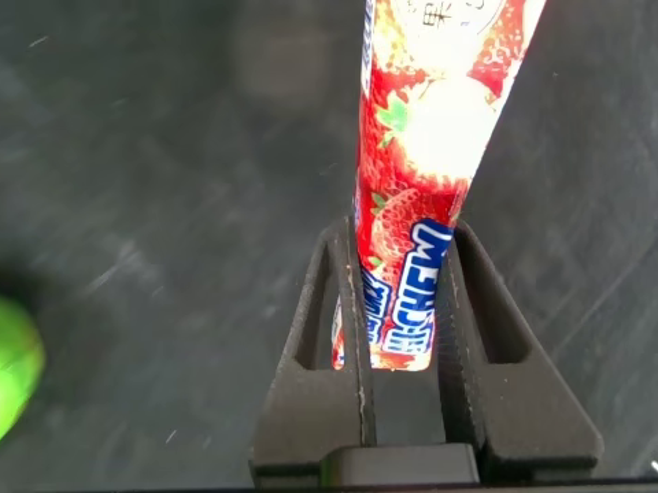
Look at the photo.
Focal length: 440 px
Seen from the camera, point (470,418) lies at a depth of 71 millimeters.
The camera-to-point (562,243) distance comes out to 231 millimeters.
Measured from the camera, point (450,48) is 68 millimeters away.
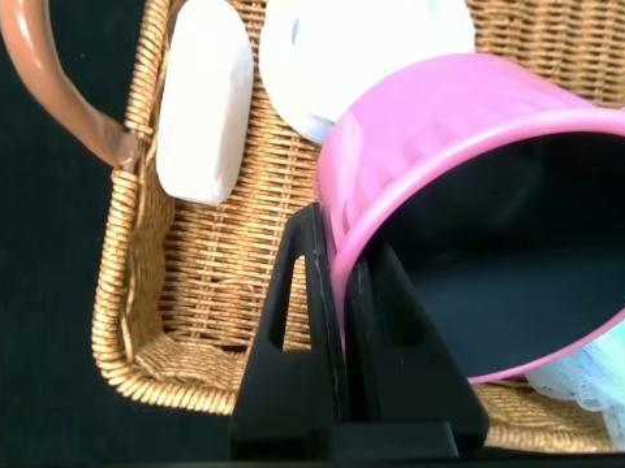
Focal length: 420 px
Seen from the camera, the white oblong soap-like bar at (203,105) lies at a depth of 167 millimeters.
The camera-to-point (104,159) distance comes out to 155 millimeters.
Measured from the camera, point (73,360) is 219 millimeters away.
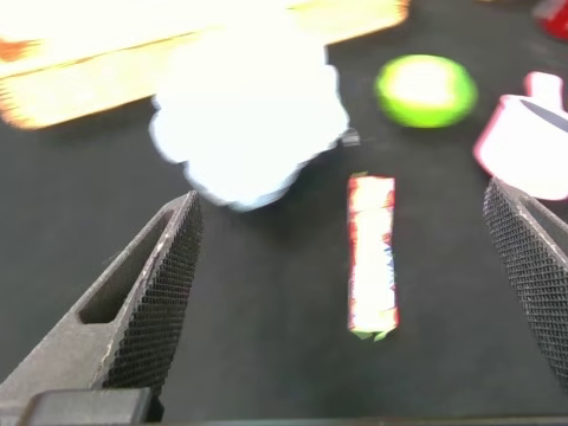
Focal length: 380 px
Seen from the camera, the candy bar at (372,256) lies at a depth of 297 millimeters.
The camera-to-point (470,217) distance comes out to 326 millimeters.
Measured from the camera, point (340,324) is 291 millimeters away.
